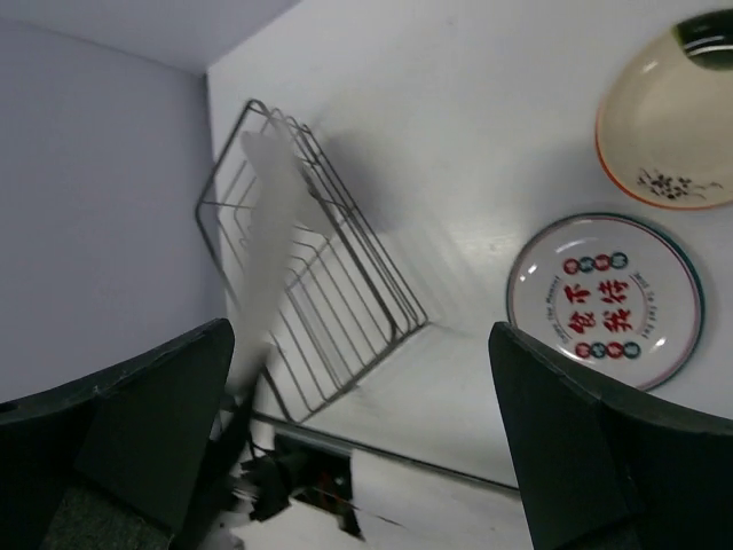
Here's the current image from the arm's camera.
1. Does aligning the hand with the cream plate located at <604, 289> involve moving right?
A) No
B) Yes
B) Yes
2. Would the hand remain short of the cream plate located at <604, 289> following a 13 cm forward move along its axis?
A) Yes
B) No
A) Yes
